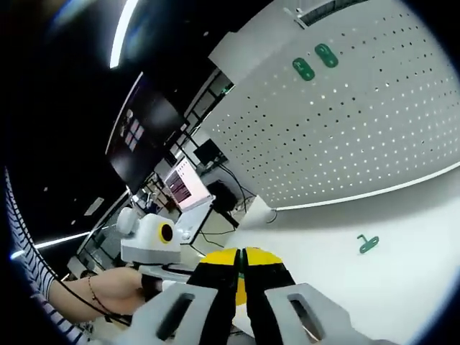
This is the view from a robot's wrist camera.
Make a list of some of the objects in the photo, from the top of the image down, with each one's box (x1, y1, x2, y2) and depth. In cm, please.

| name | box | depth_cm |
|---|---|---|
| green hook | [293, 58, 315, 81] | 19.2 |
| large black monitor | [106, 73, 187, 193] | 54.1 |
| silver laptop | [165, 158, 215, 244] | 77.5 |

